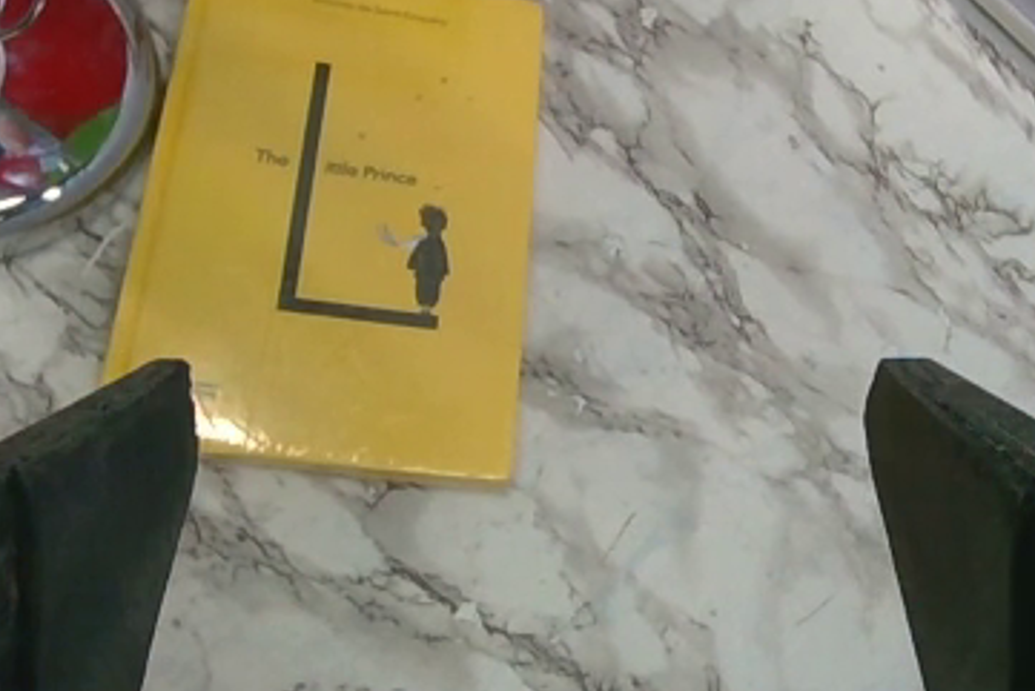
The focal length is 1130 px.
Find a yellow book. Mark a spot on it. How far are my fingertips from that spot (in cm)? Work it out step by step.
Where the fingertips would meet: at (532, 379), depth ≈ 14.9 cm
Yellow book: at (328, 262), depth ≈ 43.1 cm
Ahead = object depth − fingertip depth = 43.1 − 14.9 = 28.2 cm
Right of the fingertips ≈ -9.1 cm
Down from the fingertips ≈ -1.0 cm
Straight-line distance = √(ahead² + right² + down²) = √(28.2² + (-9.1)² + (-1.0)²) = 29.6 cm
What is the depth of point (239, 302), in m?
0.416
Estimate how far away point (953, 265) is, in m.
0.524
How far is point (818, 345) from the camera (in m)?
0.488
